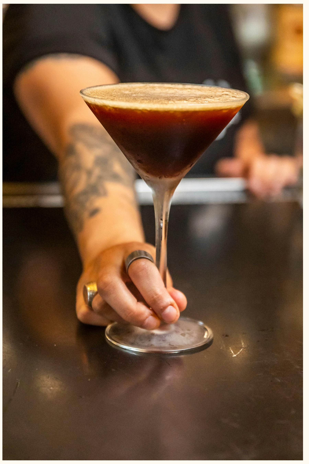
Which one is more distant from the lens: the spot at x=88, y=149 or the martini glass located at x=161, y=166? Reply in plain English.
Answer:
I'd go with the spot at x=88, y=149.
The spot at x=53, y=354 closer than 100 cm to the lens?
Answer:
Yes
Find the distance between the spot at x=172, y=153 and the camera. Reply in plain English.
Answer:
Around 48.6 cm.
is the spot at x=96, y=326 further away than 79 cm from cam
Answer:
No
